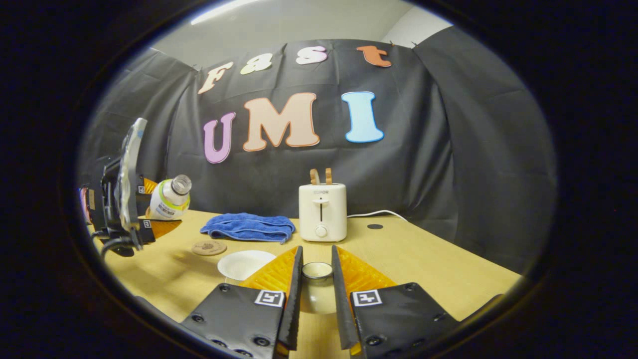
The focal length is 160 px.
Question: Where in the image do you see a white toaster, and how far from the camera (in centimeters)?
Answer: (321,212), 43.4 centimetres

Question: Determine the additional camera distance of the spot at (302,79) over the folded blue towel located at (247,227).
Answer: ~33.9 centimetres

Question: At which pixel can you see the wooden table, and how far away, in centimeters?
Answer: (423,259), 26.9 centimetres

